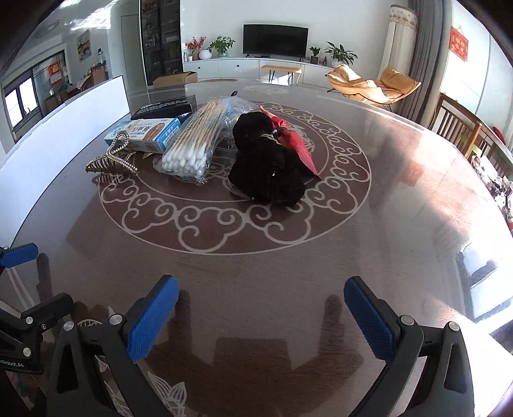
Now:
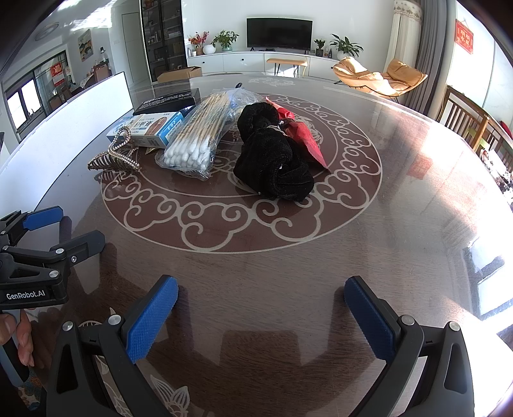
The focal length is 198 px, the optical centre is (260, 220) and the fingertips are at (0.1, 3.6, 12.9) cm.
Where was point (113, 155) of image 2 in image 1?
[111, 158]
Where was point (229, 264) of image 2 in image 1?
[224, 265]
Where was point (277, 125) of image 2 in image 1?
[271, 133]
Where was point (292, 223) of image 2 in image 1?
[284, 227]
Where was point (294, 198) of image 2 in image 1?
[286, 204]
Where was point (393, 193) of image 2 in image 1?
[384, 199]
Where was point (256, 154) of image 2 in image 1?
[250, 162]
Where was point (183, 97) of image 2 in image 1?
[180, 103]
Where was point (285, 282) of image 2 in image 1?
[277, 282]
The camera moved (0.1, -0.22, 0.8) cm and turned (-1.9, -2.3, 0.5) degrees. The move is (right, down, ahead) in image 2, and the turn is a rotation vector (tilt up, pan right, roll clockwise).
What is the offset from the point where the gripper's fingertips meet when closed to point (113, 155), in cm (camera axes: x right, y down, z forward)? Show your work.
In image 1: (111, 158)
Lens distortion: too large to triangulate
Depth ≈ 16.8 cm
Right of the camera ≈ -16.5 cm
Down from the camera ≈ -7.3 cm
From the fingertips = (right, down, depth) − fingertips = (-16.5, -7.3, 16.8) − (0.1, 3.6, 12.9) = (-16.6, -10.9, 3.9) cm
Between the fingers? no
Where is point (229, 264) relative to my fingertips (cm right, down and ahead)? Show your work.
In image 1: (224, 265)
Lens distortion: small
Without the rotation = (224, 265) rotated by (1.9, 2.3, -0.5) degrees = (233, 258)
Disparity in y = 258 − 264 = -6 px, too small to triangulate
Depth ≈ 12.5 cm
Right of the camera = (x − centre x) × depth / focal length = (229 − 260) × 12.5 / 198 = -2.0 cm
Down from the camera = (y − centre y) × depth / focal length = (264 − 220) × 12.5 / 198 = 2.8 cm
From the fingertips = (right, down, depth) − fingertips = (-2.0, 2.8, 12.5) − (0.1, 3.6, 12.9) = (-2.1, -0.8, -0.4) cm
Between the fingers? maybe
